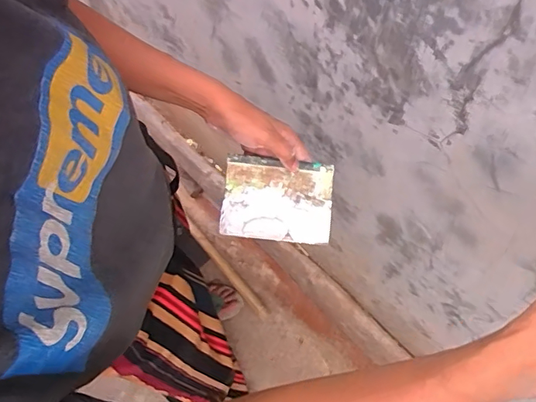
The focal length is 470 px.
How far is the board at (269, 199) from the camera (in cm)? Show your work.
Opposite edges: (224, 194), (332, 205)
True size ≈ 11.6 cm
Size in the image = √((332 - 224)² + (205 - 194)²) = 109 px
Distance from the camera = focal length × true size / size in the image = 470 × 11.6 / 109 = 50.0 cm
